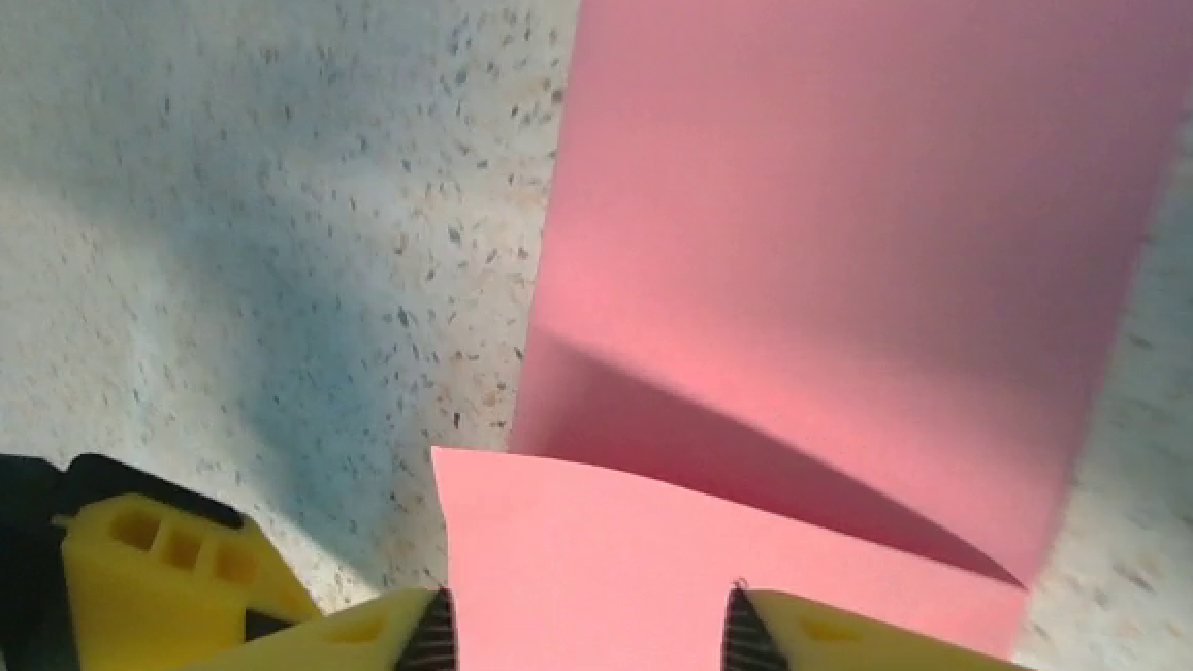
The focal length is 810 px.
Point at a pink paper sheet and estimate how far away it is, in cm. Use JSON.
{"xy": [886, 69], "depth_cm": 12.3}
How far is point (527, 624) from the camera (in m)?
0.177
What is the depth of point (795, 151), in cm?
13.3
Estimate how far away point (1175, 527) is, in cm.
10.4
